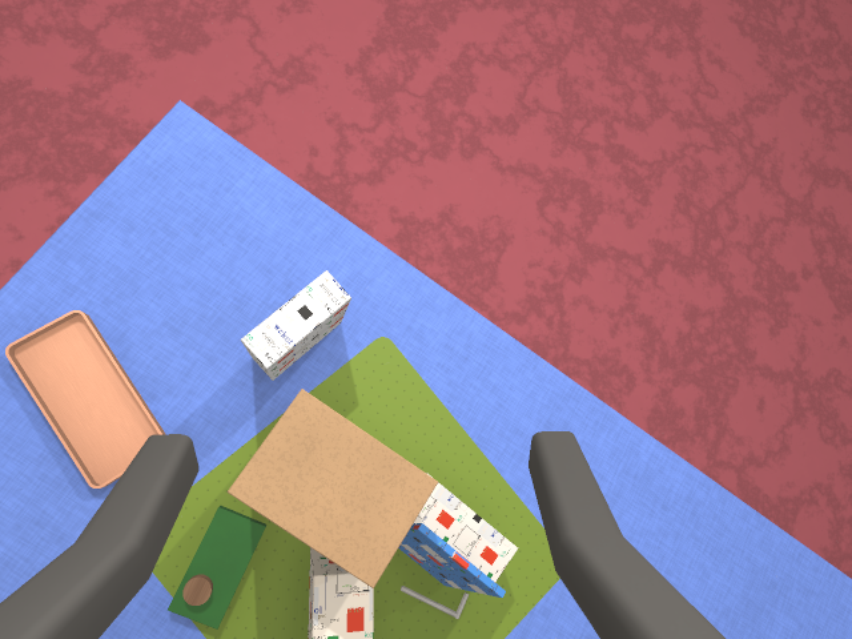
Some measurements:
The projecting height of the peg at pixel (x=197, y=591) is 1.1 centimeters.
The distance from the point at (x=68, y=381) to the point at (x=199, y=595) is 25.9 centimeters.
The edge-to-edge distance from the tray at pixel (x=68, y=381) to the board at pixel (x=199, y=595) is 8.4 centimeters.
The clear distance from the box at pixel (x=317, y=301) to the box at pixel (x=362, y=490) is 3.7 centimeters.
